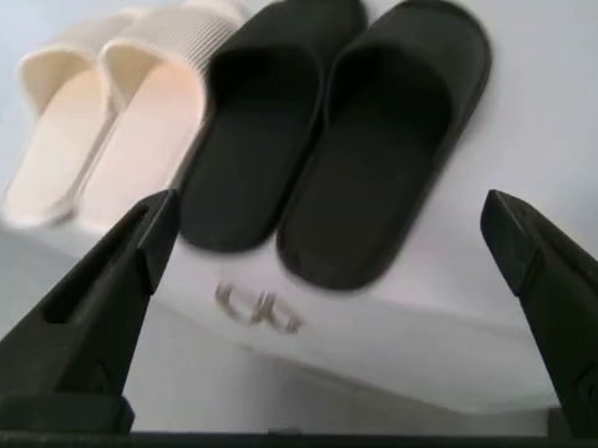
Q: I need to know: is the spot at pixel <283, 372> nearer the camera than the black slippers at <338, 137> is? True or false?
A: False.
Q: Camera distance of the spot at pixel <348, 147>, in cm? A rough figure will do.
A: Approximately 30 centimeters.
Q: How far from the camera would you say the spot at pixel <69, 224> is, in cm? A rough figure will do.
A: Roughly 35 centimeters from the viewpoint.
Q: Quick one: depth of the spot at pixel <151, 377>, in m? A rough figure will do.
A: Close to 1.14 meters.
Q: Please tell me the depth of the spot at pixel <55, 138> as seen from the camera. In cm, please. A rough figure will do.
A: Roughly 36 centimeters.
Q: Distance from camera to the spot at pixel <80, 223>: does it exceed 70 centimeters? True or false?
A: False.
